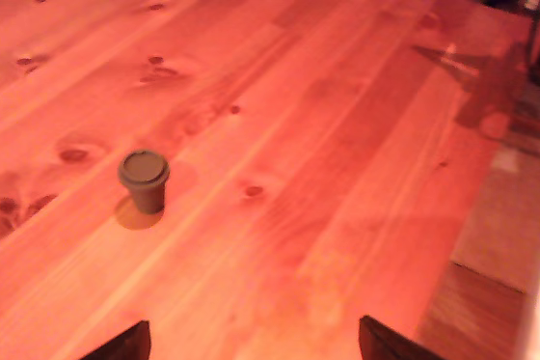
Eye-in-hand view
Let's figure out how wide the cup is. 3.2 centimeters.
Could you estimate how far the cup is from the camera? 30.1 centimeters.
